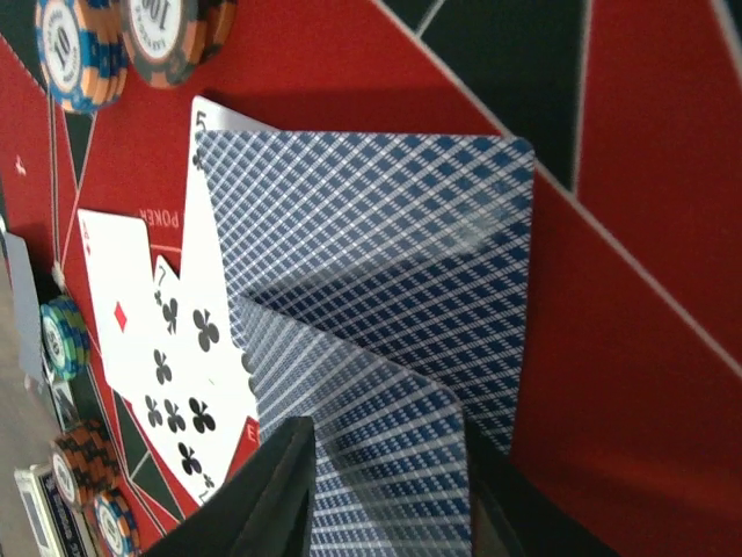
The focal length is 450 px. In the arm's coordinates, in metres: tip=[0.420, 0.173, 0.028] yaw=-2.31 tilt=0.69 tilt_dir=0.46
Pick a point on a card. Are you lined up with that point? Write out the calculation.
Card: at (114, 238)
Going straight down, the gripper lands at: (376, 441)
Gap right in the image ≈ -0.140 m
Gap up in the image ≈ 0.033 m
Image right, in the arm's axes = (cos(yaw), sin(yaw)) = (cos(-2.31), sin(-2.31)) = (-0.674, -0.739)
Image up, in the arm's axes = (-sin(yaw), cos(yaw)) = (0.739, -0.674)
Move = gap right · image right + gap up · image up = -0.140 · (-0.674, -0.739) + 0.033 · (0.739, -0.674) = (0.119, 0.081) m
Target = tip + move = (0.420, 0.173) + (0.119, 0.081) = (0.539, 0.254) m
Length of the move = √(0.119² + 0.081²) = 0.144 m
Lined up (within 0.02 m)? 0.144 ≥ 0.02, so no
